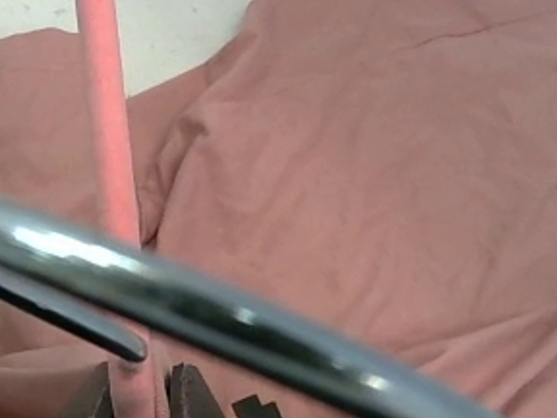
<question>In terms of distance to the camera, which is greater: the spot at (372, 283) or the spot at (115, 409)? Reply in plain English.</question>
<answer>The more distant is the spot at (372, 283).</answer>
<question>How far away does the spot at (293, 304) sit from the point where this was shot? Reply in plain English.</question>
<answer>The spot at (293, 304) sits about 40.6 cm away.</answer>
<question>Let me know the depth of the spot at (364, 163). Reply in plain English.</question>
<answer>Looks like 44.1 cm.</answer>
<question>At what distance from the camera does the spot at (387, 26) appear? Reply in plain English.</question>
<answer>That's 47.4 cm.</answer>
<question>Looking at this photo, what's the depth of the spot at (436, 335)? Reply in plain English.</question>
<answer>41.4 cm from the camera.</answer>
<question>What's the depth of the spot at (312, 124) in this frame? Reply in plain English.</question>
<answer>It's about 44.4 cm away.</answer>
